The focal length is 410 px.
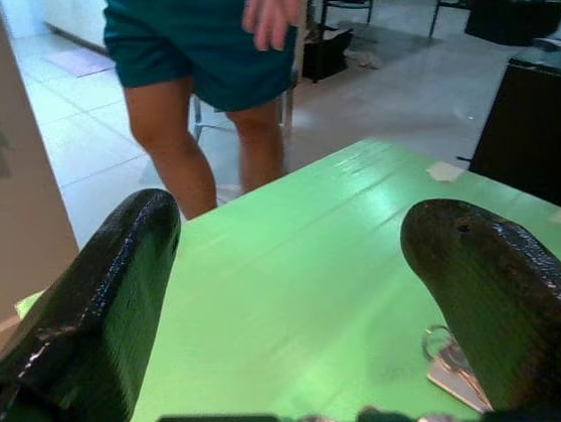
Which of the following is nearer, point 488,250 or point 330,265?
point 488,250

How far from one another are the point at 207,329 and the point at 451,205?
238mm

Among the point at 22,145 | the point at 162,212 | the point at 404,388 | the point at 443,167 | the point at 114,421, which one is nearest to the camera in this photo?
the point at 114,421

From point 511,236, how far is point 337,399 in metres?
0.212

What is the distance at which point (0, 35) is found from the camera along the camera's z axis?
0.622 metres

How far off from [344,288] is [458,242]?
0.256m

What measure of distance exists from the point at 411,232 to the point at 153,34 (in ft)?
2.297

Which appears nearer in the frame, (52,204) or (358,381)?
(358,381)

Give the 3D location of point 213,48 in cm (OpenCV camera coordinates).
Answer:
(-11.3, -27.5, 68.0)

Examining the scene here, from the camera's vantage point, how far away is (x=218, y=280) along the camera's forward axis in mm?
333

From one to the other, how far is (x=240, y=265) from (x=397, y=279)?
5.17 inches

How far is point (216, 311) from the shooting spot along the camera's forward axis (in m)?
0.307

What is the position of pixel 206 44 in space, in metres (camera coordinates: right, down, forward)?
(-0.124, -0.279, 0.673)

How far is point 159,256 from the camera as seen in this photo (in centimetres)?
8.7

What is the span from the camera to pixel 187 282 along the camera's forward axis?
329mm

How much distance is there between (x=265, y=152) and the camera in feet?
2.995

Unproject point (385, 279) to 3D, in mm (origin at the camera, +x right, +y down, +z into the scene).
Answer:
(87, 57, 344)

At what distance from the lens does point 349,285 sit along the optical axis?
33.5 cm

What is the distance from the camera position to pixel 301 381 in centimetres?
26.7

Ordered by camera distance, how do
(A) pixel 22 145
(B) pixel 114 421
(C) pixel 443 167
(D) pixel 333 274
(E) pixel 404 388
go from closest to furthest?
(B) pixel 114 421 < (E) pixel 404 388 < (D) pixel 333 274 < (C) pixel 443 167 < (A) pixel 22 145

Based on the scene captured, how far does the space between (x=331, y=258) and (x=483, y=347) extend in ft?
0.928

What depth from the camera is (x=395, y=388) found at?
26.5 cm

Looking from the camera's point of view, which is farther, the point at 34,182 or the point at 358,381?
the point at 34,182
